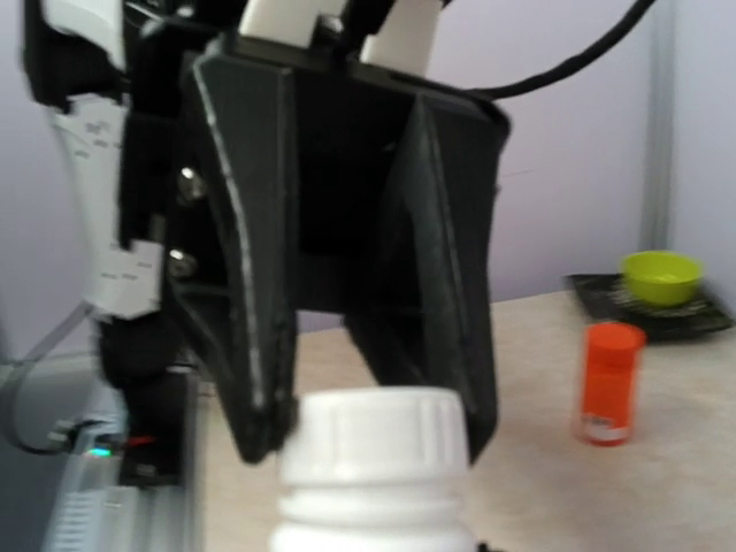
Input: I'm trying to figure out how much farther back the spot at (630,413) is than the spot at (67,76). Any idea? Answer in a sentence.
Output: The additional distance from the camera to the spot at (630,413), beyond the spot at (67,76), is 3.6 in.
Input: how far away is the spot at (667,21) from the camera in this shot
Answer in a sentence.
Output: Measured from the camera, the spot at (667,21) is 30.9 in away.
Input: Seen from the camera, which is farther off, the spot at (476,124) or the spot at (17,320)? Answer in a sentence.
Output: Out of the spot at (476,124) and the spot at (17,320), the one further from the camera is the spot at (17,320).
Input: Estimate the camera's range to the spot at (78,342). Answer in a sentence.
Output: The camera's distance to the spot at (78,342) comes out to 30.1 in.
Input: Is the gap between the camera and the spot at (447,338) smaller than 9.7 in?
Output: yep
